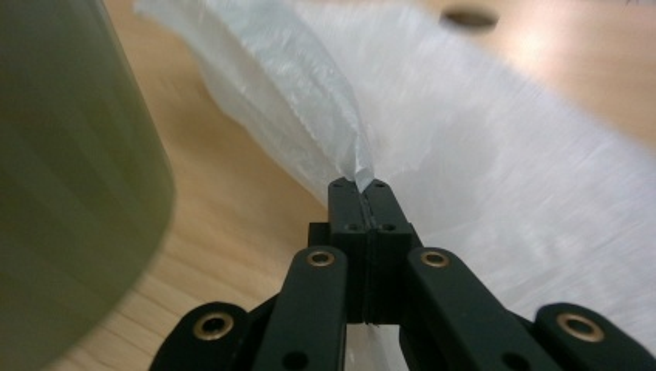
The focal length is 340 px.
Straight-line distance, the bucket at (x=68, y=192) to the bag at (x=481, y=155): 0.187 m.
A straight line from the point at (x=362, y=282) to the point at (x=556, y=112) would be 0.198 m long.
Relative to the camera, the bag at (x=481, y=155) sits at a depth of 0.187 m.
